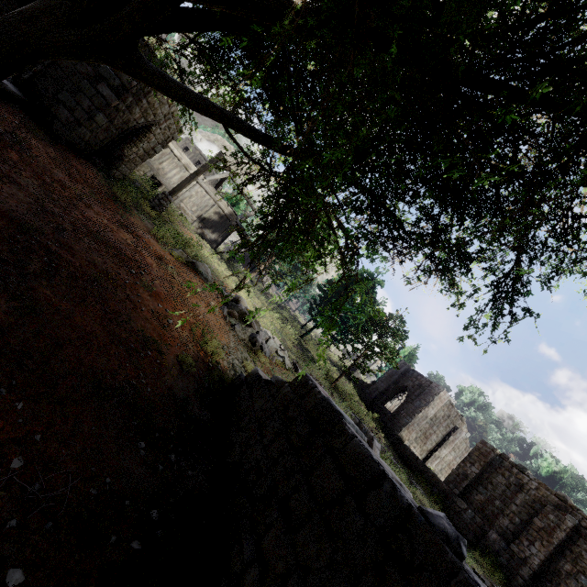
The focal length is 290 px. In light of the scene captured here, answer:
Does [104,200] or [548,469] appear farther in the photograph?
[548,469]

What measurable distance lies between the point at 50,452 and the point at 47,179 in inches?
314

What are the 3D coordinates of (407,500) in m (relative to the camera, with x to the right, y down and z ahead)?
(1.19, 2.15, 3.05)

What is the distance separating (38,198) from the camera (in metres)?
6.86

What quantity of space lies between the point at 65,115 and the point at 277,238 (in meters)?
12.3

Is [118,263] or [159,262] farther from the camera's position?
[159,262]

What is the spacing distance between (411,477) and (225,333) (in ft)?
61.7

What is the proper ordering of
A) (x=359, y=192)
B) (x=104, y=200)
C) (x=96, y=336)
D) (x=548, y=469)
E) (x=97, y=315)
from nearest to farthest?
(x=359, y=192) < (x=96, y=336) < (x=97, y=315) < (x=104, y=200) < (x=548, y=469)

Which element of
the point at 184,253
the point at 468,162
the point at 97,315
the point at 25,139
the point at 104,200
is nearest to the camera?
the point at 468,162

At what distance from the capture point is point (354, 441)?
402 centimetres

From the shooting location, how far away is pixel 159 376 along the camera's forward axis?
5.88 m

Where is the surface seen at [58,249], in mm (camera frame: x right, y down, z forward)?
(-4675, -866, 5832)

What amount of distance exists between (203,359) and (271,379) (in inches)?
90.3

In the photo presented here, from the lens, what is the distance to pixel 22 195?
6387mm

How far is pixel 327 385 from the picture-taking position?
784 inches

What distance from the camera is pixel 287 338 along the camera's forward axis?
21.8 meters

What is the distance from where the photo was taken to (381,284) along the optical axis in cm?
3108

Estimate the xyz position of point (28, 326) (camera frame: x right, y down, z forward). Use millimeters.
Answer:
(-3687, 454, 4090)

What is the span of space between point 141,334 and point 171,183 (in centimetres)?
2401

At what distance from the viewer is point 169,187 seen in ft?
86.1

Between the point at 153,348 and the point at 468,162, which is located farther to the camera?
the point at 153,348

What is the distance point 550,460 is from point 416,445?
37038mm

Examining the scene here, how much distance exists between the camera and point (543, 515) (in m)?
16.7
